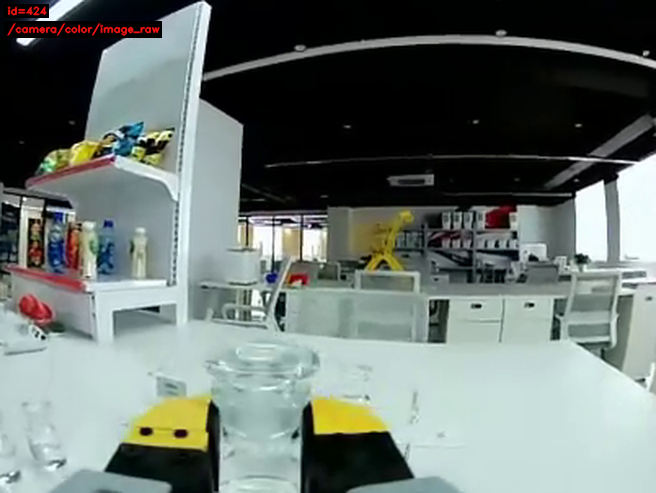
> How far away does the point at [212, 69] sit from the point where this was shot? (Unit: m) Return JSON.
{"estimate_m": 2.87}
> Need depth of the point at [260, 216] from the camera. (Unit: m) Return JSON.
{"estimate_m": 5.22}
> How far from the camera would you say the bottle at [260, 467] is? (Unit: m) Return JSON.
{"estimate_m": 0.10}
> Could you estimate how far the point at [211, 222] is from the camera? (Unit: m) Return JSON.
{"estimate_m": 3.24}
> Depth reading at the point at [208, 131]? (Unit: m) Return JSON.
{"estimate_m": 3.20}
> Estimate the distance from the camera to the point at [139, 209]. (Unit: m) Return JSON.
{"estimate_m": 1.11}
